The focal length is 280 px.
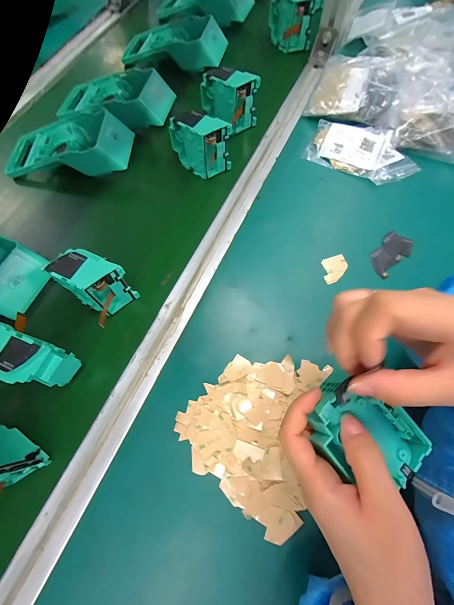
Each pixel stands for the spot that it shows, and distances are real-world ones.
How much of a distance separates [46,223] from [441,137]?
59.9cm

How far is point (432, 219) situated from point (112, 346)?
0.457m

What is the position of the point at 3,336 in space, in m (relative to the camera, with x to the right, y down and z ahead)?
(-0.207, 0.031, 0.255)

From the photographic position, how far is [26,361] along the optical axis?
0.813 ft

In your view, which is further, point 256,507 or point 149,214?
point 149,214

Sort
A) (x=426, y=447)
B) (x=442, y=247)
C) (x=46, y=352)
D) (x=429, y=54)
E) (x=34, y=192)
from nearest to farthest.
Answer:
(x=426, y=447)
(x=46, y=352)
(x=442, y=247)
(x=34, y=192)
(x=429, y=54)

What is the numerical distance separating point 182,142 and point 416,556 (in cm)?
46.7

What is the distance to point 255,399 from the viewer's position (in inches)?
11.35

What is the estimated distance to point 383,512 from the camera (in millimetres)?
154

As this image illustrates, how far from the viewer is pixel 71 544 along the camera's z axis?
260mm

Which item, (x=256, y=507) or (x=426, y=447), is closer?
(x=426, y=447)

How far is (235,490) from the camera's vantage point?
0.876 ft

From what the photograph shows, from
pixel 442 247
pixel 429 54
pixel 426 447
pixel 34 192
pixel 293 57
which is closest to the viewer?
pixel 426 447

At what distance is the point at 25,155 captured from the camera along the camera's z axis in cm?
41.9

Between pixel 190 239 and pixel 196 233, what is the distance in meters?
0.016

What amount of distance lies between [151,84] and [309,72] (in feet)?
0.945

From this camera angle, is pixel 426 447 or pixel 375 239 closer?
pixel 426 447

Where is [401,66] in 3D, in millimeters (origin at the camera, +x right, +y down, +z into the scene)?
(283, -383, 448)

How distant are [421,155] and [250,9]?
44.3 centimetres

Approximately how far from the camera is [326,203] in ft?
1.306

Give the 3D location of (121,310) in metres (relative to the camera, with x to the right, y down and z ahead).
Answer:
(-0.131, 0.010, 0.342)

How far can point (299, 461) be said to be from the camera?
17.7 centimetres

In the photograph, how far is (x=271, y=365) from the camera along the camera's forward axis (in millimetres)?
307
